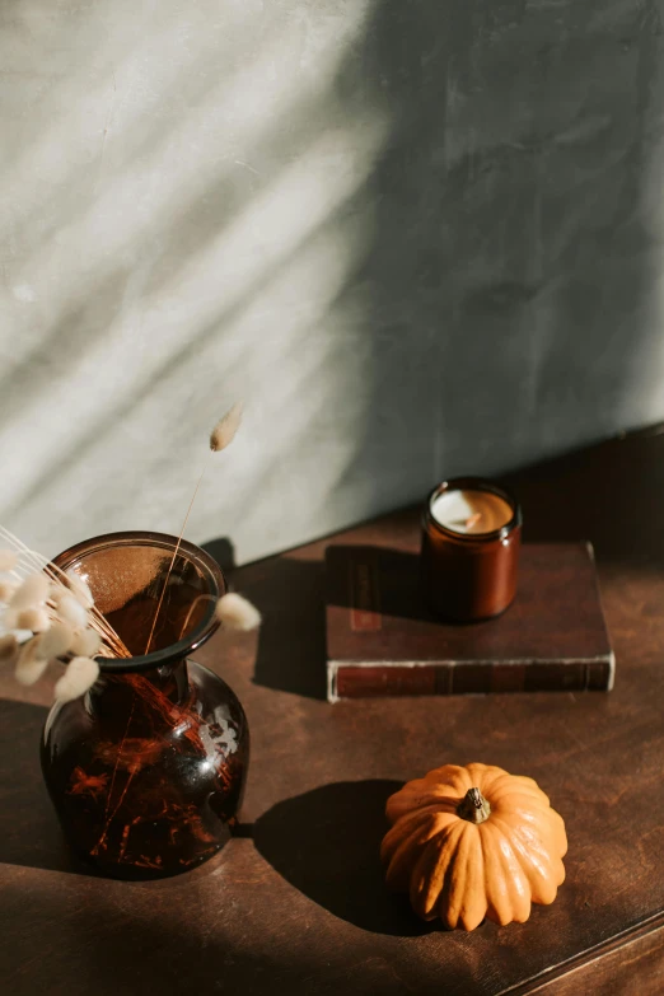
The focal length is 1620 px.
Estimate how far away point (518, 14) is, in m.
1.198
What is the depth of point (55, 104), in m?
1.070
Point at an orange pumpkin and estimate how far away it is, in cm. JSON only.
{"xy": [473, 845], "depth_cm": 105.6}
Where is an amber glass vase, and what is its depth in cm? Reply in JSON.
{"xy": [149, 718], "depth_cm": 104.5}
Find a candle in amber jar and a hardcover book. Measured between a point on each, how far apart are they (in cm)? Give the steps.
Candle in amber jar: pixel (470, 550), depth ≈ 119.7 cm
Hardcover book: pixel (463, 653), depth ≈ 121.6 cm
Gap across the image ≈ 7.8 cm
Depth gap = 121.6 - 119.7 = 1.9 cm
Total distance = sqrt(gap across the image^2 + depth gap^2) = sqrt(7.8^2 + 1.9^2) = 8.0 cm
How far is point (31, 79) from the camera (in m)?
1.054
